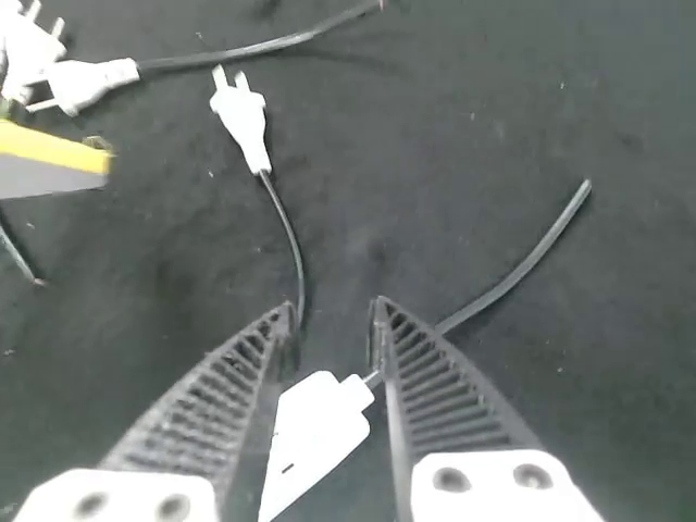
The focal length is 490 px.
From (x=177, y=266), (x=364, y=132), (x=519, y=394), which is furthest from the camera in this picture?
(x=364, y=132)

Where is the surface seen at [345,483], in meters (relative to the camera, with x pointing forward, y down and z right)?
(0.176, 0.082, 0.001)

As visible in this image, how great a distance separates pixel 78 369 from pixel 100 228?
0.060 meters

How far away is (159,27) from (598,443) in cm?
27.5

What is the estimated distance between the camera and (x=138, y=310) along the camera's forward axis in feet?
0.664

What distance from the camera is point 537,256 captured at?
20.5 centimetres

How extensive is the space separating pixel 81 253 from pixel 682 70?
11.40 inches

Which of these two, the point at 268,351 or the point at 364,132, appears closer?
the point at 268,351

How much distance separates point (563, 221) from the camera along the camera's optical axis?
209 millimetres

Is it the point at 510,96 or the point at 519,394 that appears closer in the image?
the point at 519,394

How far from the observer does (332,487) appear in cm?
17.6

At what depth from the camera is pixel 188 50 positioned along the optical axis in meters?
0.252

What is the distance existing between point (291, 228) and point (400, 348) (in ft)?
0.356

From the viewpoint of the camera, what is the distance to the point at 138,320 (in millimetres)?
201

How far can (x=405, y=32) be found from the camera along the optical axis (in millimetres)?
251

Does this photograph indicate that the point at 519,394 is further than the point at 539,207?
No

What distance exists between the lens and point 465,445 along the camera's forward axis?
8.7 centimetres

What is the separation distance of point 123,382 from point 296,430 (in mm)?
71

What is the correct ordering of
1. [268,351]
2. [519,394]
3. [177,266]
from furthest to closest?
1. [177,266]
2. [519,394]
3. [268,351]

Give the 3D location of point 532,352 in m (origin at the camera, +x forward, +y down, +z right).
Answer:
(0.191, 0.038, 0.073)

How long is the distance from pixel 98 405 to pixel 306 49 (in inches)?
7.37

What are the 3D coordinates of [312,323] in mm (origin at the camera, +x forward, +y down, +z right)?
(198, 28, -12)

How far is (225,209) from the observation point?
217 millimetres
